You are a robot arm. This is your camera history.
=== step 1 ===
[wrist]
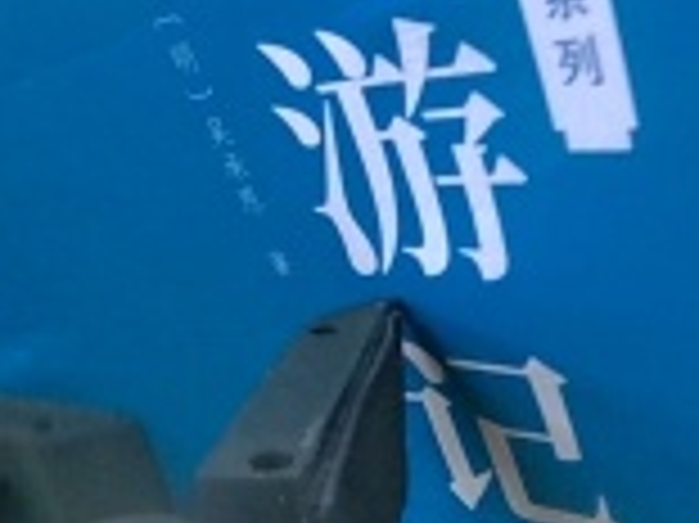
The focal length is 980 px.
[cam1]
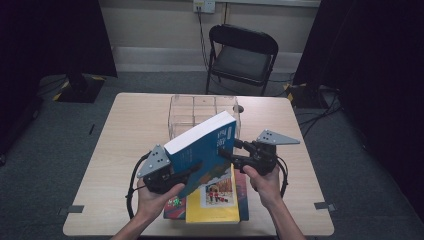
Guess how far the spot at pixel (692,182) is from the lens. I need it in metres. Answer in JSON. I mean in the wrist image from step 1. {"result_m": 0.074}
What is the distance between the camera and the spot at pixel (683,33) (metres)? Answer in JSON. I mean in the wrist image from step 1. {"result_m": 0.069}
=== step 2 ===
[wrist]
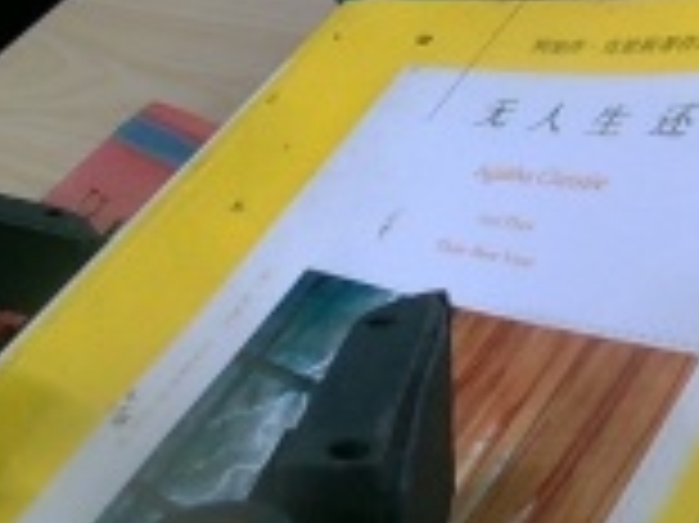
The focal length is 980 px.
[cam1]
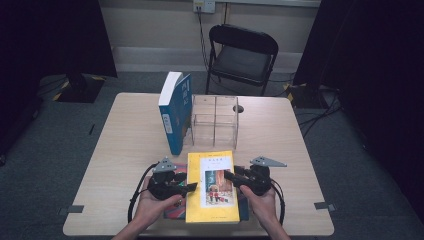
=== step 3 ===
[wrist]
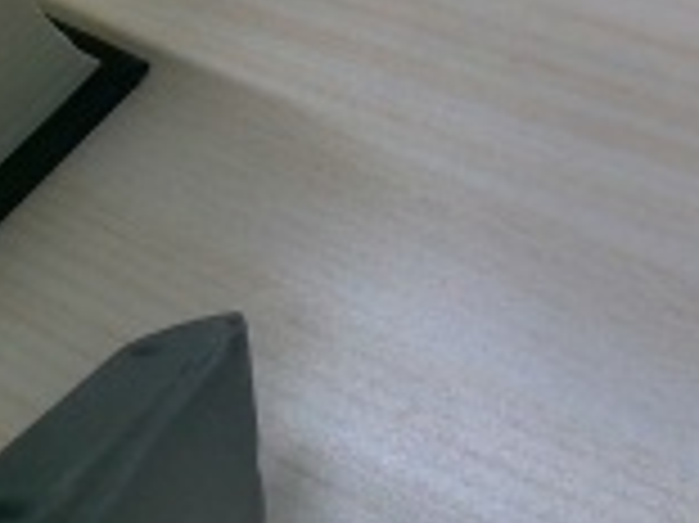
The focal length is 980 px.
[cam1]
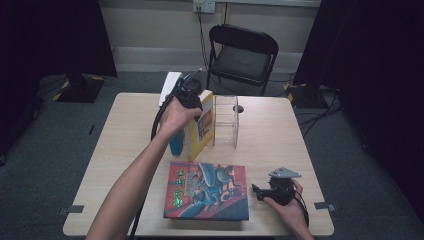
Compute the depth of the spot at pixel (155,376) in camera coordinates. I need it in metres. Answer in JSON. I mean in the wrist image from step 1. {"result_m": 0.154}
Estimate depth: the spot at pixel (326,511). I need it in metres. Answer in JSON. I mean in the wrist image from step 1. {"result_m": 0.068}
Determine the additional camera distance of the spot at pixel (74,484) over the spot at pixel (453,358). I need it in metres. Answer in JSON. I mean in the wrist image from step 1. {"result_m": 0.037}
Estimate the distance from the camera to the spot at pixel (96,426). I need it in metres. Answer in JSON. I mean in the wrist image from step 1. {"result_m": 0.139}
